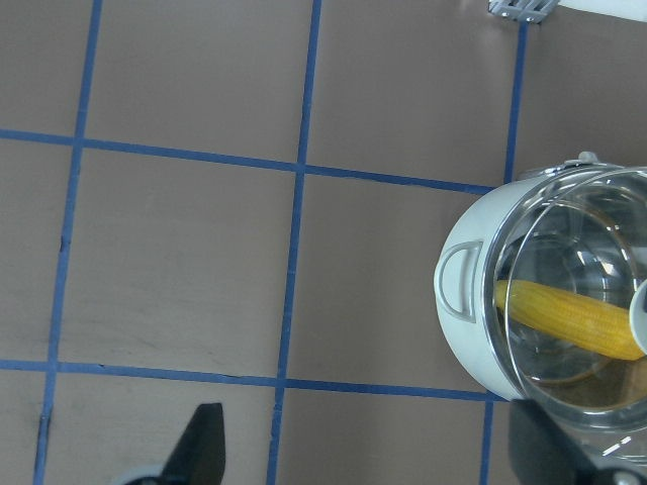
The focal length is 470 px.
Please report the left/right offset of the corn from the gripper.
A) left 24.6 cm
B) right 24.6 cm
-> B) right 24.6 cm
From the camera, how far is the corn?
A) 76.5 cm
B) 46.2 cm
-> B) 46.2 cm
